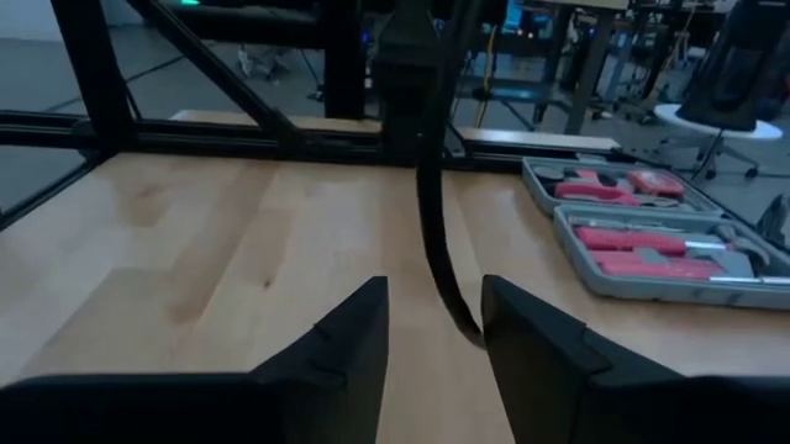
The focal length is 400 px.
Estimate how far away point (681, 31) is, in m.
3.38
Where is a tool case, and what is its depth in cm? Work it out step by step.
Position in the image: (695, 204)
Edge pixels: (526, 185), (703, 195)
Apparent span = √((703 − 526)² + (195 − 185)²) = 177 px
Real span ≈ 21.6 cm
Distance = focal length × real span / apparent span = 400 × 21.6 / 177 = 48.8 cm
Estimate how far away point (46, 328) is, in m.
0.26
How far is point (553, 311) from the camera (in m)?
0.08
